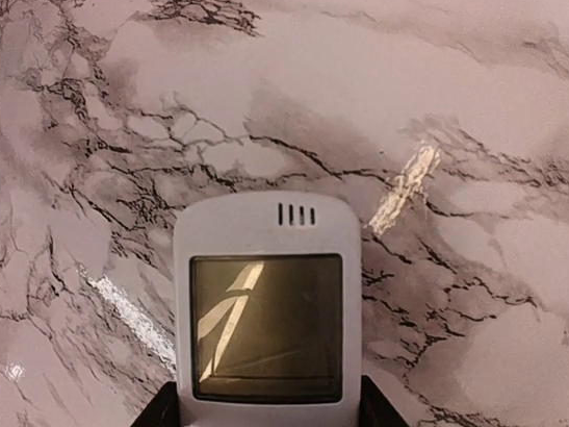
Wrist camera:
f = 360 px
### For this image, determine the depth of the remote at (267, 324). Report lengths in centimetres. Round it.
8 cm from the camera.

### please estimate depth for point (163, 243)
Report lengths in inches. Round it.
Somewhere near 5 in.

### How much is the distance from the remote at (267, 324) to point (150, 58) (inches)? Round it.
About 5 in apart.

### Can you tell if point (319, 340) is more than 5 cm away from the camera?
yes

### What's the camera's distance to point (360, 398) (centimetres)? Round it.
Its depth is about 8 cm.

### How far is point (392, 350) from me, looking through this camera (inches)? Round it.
4 in.

